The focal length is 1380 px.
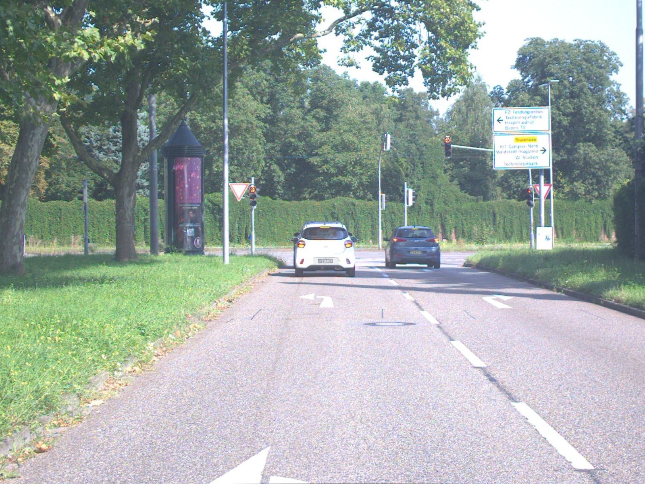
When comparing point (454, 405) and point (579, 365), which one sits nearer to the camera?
point (454, 405)

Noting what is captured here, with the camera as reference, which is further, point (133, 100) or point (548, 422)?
point (133, 100)

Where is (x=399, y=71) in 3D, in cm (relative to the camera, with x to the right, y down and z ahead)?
(258, -568, 4639)

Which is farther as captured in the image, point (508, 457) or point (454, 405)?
point (454, 405)

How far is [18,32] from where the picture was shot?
18.6 meters

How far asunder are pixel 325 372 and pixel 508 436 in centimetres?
423

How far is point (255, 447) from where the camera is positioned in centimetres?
916

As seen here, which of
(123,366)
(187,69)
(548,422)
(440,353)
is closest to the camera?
(548,422)

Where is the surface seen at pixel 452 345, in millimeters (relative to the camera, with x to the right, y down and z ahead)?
(1567, 1238, 16606)

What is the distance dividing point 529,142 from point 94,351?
41864mm

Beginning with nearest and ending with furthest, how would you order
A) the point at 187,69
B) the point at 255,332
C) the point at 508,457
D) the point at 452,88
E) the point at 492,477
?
the point at 492,477
the point at 508,457
the point at 255,332
the point at 187,69
the point at 452,88

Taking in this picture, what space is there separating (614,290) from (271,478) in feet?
63.3

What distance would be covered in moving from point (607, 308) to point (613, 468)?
16.4 m

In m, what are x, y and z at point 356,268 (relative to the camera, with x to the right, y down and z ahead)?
(0.93, 0.74, 38.35)

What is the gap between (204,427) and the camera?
993 centimetres

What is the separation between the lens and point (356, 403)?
11.3 metres

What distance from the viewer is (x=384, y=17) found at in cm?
4534

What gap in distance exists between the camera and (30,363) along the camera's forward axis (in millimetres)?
10956

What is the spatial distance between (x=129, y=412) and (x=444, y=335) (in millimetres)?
7733

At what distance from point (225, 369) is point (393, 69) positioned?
110ft

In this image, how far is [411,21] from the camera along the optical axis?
149ft

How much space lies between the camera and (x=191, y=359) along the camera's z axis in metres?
14.9

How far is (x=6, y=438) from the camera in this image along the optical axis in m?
8.69
